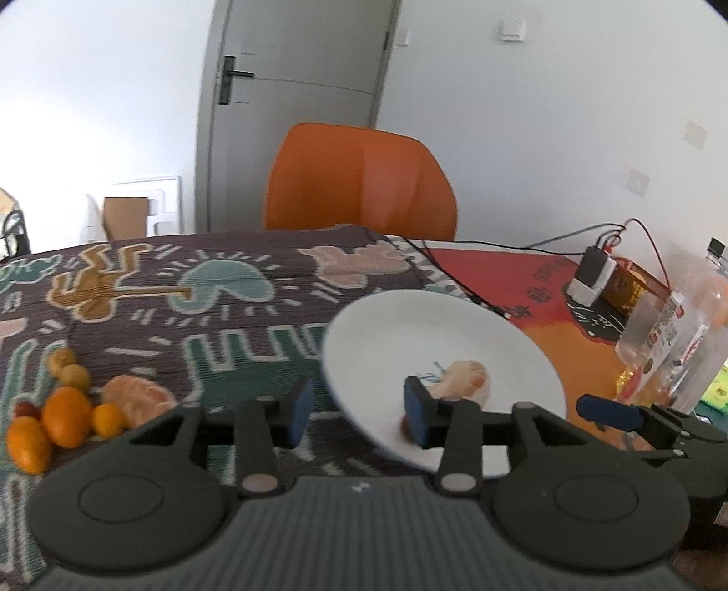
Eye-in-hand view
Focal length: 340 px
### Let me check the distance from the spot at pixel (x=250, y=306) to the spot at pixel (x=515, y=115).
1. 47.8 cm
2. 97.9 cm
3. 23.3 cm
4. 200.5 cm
2. 97.9 cm

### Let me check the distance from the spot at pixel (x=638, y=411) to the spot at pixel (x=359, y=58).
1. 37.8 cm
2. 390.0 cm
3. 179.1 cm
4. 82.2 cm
3. 179.1 cm

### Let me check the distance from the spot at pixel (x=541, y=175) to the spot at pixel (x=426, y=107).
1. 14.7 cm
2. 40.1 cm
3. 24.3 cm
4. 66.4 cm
4. 66.4 cm

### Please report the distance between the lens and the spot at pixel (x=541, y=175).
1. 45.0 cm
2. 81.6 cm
2. 81.6 cm

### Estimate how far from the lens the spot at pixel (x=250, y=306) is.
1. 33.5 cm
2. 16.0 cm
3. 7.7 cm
1. 33.5 cm

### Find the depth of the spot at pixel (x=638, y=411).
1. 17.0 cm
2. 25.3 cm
1. 17.0 cm

